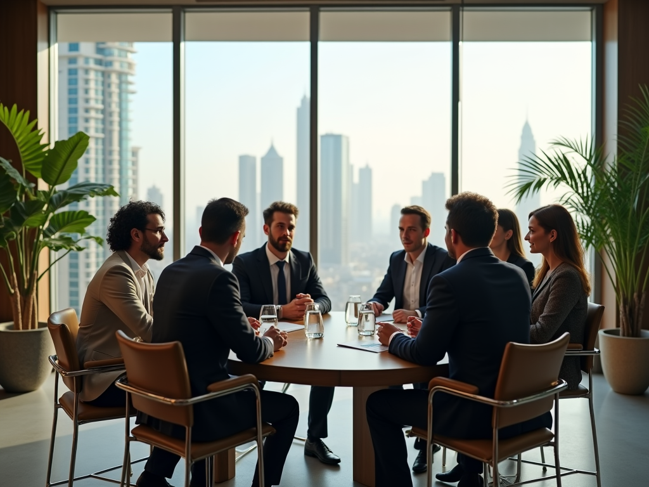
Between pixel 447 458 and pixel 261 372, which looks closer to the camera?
pixel 261 372

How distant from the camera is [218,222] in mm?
2750

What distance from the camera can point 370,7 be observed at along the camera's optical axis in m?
5.94

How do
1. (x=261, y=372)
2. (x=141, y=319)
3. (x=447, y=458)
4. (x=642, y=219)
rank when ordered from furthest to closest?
1. (x=642, y=219)
2. (x=447, y=458)
3. (x=141, y=319)
4. (x=261, y=372)

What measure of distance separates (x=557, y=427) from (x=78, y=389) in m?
2.15

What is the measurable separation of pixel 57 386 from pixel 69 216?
2507 mm

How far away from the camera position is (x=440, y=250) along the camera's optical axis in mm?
4316

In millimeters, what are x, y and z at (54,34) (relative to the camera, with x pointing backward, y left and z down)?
(-6078, 2595, -2009)

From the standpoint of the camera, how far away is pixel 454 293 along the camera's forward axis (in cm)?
251

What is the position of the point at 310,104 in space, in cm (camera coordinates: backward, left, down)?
(-598, 13, -132)

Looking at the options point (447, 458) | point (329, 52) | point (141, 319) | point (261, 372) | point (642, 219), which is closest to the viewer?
point (261, 372)

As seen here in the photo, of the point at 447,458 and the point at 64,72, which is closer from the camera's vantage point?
the point at 447,458

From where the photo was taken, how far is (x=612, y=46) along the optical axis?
5.75 m

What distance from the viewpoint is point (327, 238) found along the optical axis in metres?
6.07

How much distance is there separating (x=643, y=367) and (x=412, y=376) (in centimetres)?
337

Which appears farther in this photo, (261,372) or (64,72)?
(64,72)

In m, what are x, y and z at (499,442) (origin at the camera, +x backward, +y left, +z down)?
(-2.47, -0.69, 0.78)

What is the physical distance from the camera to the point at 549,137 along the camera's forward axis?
6008mm

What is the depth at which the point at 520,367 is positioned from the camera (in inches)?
92.7

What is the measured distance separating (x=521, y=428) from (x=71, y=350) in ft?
6.45

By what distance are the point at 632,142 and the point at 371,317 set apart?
3.41m

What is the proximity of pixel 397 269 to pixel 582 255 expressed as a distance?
132 cm

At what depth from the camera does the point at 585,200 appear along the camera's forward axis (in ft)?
17.0
